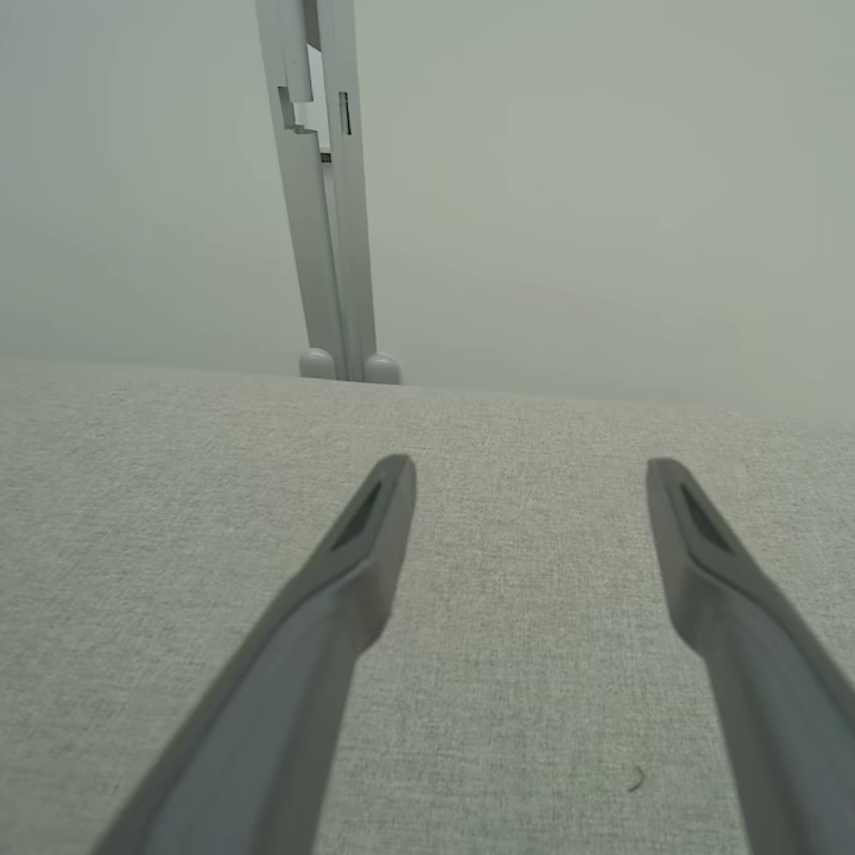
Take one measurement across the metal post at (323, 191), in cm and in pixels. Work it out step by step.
Real size ≈ 8.0 cm
Opposite edges: (284, 196), (364, 187)
Size in pixels = √((364 − 284)² + (196 − 187)²) = 81 px
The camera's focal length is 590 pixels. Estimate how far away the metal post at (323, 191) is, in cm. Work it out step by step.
Distance = focal length × real size / size in pixels = 590 × 8.0 / 81 = 58.3 cm
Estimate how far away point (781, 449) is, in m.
0.334
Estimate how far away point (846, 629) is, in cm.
22.7
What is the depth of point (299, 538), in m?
0.242
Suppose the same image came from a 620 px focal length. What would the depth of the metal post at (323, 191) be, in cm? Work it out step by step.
Distance = focal length × real size / size in pixels = 620 × 8.0 / 81 = 61.2 cm
